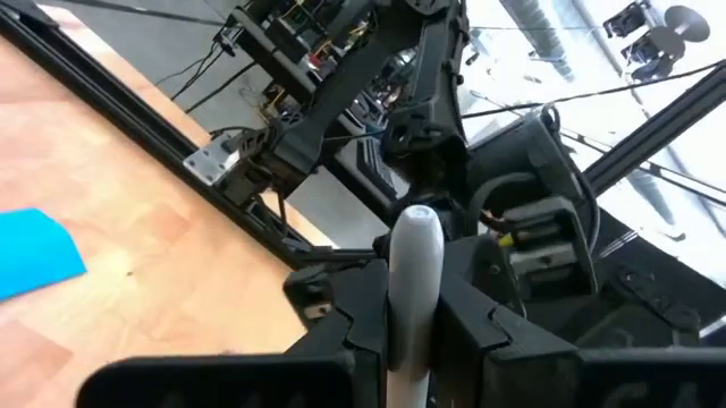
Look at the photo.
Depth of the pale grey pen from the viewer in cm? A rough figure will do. 7cm
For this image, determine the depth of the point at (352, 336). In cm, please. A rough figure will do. 6cm
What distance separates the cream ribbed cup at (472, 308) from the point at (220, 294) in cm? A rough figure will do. no cream ribbed cup visible
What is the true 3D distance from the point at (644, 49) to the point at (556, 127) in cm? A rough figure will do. 400cm
